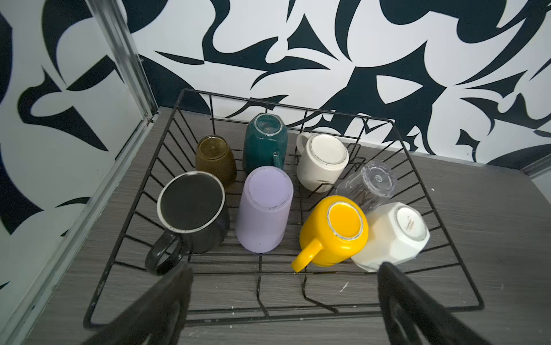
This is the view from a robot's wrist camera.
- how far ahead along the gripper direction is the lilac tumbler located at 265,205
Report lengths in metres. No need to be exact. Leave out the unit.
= 0.12
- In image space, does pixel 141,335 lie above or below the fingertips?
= below
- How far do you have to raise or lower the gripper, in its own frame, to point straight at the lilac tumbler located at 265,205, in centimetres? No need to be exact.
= down by 5
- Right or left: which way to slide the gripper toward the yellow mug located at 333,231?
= right
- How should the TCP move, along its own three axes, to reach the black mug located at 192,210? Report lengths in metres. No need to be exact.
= left by 0.11 / down by 0.06 / forward by 0.13
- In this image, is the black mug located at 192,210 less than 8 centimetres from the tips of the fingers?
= no
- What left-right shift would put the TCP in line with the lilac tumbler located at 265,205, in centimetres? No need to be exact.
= left by 2
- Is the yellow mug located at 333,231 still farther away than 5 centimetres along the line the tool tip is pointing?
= yes
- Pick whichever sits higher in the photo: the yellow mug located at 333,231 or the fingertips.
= the yellow mug located at 333,231
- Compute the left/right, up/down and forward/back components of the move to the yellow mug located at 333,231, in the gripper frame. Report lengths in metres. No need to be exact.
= right by 0.07 / down by 0.09 / forward by 0.12
